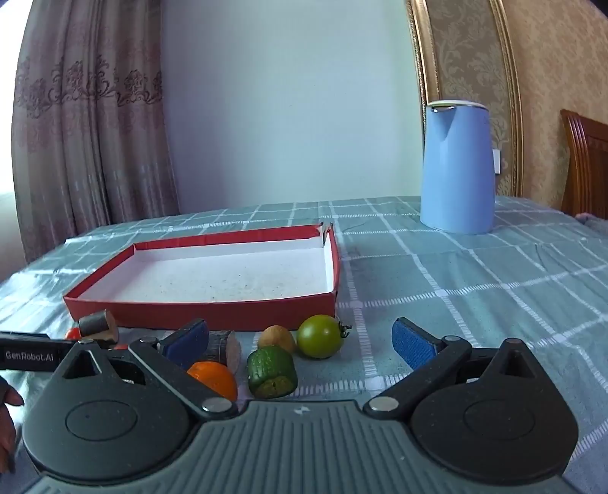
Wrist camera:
To move the red cherry tomato at (72, 333) onto the spot of the pale blue kettle by the shortest path, which way does it go in the image, right or left?
right
Numbering them 1 and 2 from the right in this photo, which gets number 1, the red cherry tomato at (72, 333) or the pale blue kettle?
the pale blue kettle
If the lens is focused on the pale blue kettle, should I tell the photographer to turn the focus nearer or farther to sharpen the green tomato at (322, 335)?
nearer
